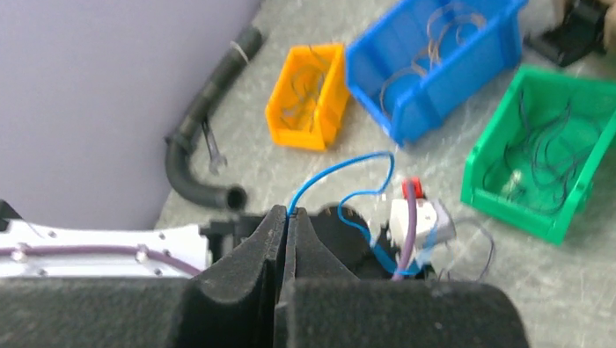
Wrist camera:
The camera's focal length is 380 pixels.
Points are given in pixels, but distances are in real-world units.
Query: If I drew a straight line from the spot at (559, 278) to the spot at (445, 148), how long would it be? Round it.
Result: 0.22 meters
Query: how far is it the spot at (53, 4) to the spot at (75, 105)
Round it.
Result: 0.18 meters
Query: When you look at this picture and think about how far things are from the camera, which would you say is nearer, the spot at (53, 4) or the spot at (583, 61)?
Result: The spot at (583, 61)
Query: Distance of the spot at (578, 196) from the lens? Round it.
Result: 0.39 meters
